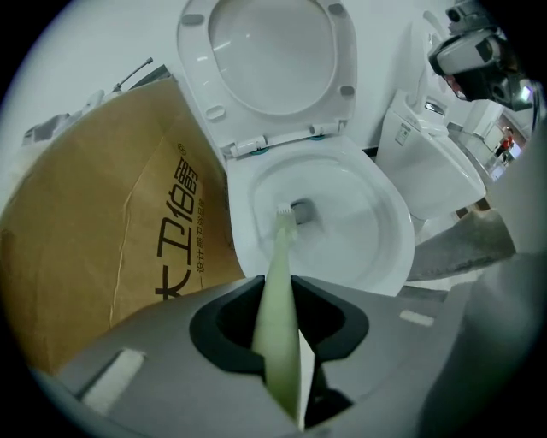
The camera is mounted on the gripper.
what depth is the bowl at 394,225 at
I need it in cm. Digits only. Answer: 19.7
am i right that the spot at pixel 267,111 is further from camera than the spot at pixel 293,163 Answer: no
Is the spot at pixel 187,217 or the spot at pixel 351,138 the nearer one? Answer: spot at pixel 187,217
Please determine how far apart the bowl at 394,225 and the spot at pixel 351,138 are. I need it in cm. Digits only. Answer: 69.2
